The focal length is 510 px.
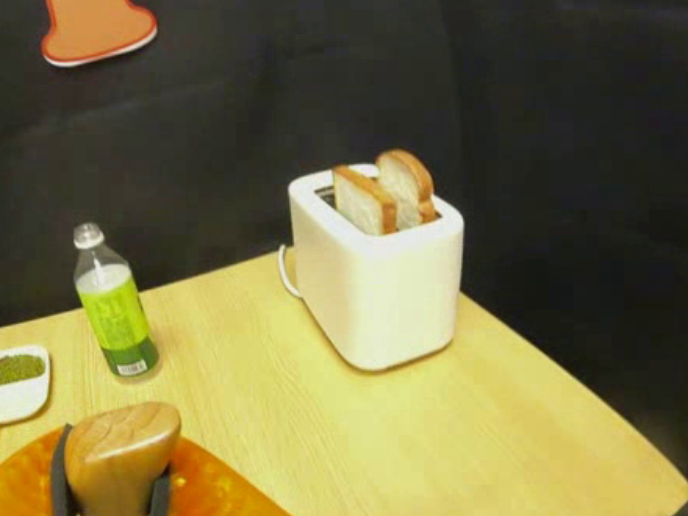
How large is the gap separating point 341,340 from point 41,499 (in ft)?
1.414

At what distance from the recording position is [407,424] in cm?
42.8

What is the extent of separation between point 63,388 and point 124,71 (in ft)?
1.622

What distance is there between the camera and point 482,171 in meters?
0.896

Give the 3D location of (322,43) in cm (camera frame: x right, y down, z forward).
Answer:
(-0.7, -37.1, 72.4)

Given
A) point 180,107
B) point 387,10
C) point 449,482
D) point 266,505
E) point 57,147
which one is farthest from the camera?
point 387,10

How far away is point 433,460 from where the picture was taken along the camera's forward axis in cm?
38.5

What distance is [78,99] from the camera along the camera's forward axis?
58.6cm

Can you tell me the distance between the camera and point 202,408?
469mm

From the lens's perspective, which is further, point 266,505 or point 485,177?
point 485,177

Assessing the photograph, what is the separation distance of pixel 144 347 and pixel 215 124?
1.288 feet

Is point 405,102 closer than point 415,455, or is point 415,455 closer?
point 415,455

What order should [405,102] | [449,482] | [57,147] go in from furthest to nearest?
[405,102], [57,147], [449,482]

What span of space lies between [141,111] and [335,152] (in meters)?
0.325

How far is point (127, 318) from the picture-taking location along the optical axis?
473 mm

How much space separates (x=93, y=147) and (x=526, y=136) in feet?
2.294

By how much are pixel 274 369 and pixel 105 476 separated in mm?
441

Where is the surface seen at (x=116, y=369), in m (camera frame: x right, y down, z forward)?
(-0.239, 0.145, 0.496)

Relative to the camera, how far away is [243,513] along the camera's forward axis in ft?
0.309

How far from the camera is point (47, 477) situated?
0.288 ft

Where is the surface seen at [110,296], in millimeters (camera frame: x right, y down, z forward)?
(-228, 46, 454)

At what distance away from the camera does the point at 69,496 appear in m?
0.086
